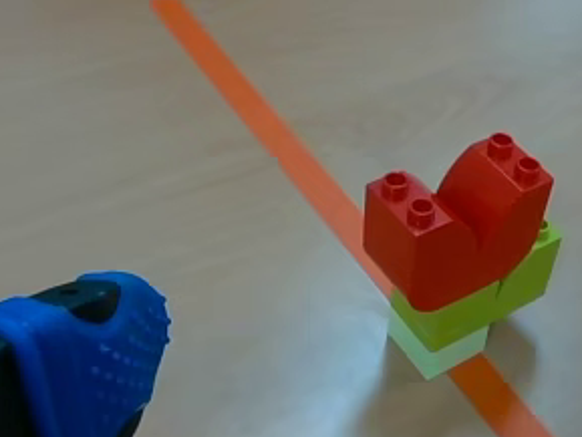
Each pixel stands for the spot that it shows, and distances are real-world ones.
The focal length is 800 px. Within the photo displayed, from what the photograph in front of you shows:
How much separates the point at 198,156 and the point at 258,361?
140 mm

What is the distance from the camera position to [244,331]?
35.9 centimetres

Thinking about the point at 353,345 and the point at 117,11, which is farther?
the point at 117,11

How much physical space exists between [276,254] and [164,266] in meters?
0.053

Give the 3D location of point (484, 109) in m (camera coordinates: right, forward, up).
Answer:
(0.114, 0.461, 0.064)

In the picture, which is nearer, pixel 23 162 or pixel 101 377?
pixel 101 377

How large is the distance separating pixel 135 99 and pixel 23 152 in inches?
2.71

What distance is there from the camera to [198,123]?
46.2cm

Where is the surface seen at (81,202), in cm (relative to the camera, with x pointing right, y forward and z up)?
(-10.4, 42.2, 0.7)

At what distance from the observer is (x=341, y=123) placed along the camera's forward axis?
45.6cm

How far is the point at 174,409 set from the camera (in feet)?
1.092

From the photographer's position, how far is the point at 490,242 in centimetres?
28.3

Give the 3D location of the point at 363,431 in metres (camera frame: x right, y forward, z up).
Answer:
(0.030, 0.320, -0.088)

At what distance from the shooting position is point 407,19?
529 millimetres

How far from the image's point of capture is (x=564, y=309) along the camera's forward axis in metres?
0.357

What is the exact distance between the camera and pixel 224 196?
421mm

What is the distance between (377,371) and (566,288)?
103 millimetres

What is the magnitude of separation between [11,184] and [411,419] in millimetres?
244

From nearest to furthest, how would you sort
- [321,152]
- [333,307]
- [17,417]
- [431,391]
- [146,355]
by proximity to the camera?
[17,417] < [146,355] < [431,391] < [333,307] < [321,152]

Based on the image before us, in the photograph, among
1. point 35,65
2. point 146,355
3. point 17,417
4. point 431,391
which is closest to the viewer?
point 17,417

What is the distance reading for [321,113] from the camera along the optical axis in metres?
0.464

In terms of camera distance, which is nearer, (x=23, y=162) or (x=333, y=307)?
(x=333, y=307)

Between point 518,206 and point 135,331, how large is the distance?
19.8cm
